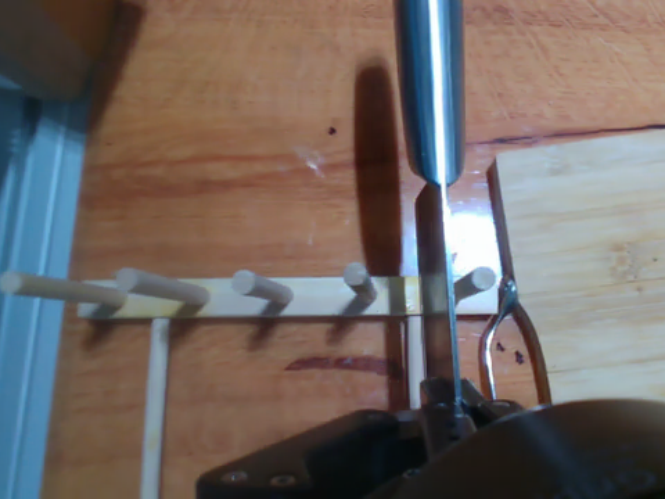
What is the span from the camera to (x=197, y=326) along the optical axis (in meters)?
0.335

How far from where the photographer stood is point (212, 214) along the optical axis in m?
0.345

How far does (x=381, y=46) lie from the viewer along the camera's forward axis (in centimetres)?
35.2

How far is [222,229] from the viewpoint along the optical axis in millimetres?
343

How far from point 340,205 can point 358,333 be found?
0.227 ft

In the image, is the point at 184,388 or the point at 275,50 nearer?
the point at 184,388

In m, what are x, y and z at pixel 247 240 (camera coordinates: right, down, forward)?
(-0.046, -0.005, 0.340)

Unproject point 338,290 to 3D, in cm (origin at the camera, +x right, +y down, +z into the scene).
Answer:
(0.3, 2.1, 31.6)

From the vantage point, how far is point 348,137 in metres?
0.344

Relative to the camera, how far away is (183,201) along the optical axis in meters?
0.348

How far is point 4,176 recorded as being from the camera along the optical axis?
1.187ft

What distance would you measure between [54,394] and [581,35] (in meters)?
0.343

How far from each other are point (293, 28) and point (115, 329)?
0.637 ft

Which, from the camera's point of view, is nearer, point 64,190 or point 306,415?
point 306,415

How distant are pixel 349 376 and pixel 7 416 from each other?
0.184 m

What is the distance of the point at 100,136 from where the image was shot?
0.359 m

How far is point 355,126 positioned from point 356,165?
0.073 feet

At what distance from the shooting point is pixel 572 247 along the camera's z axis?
308 mm

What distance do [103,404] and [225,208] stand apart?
0.398ft

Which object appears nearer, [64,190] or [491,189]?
[491,189]

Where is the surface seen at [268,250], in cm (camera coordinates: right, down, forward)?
(-3.5, 0.0, 33.8)
